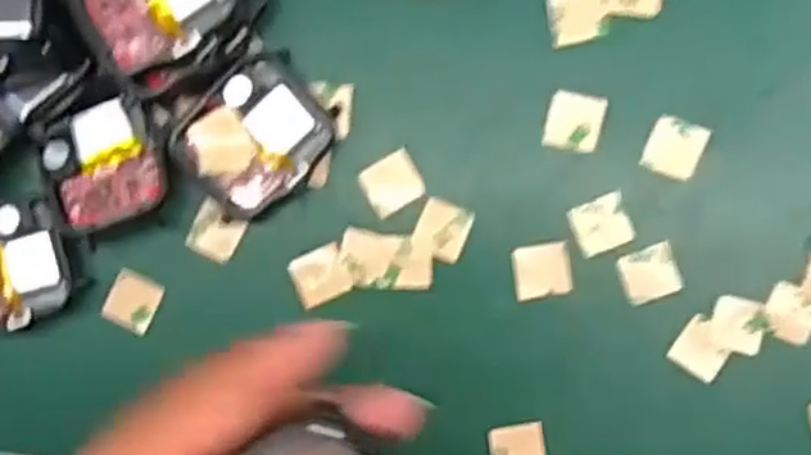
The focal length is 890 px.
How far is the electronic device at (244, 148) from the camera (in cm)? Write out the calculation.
Opposite edges: (307, 85), (202, 190)
True span ≈ 4.4 cm
Apparent span = √((307 - 202)² + (190 - 85)²) = 148 px
Distance = focal length × true span / apparent span = 890 × 4.4 / 148 = 26.5 cm
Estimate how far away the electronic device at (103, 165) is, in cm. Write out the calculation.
Opposite edges: (81, 109), (126, 224)
True span ≈ 3.7 cm
Apparent span = √((126 - 81)² + (224 - 109)²) = 123 px
Distance = focal length × true span / apparent span = 890 × 3.7 / 123 = 26.8 cm
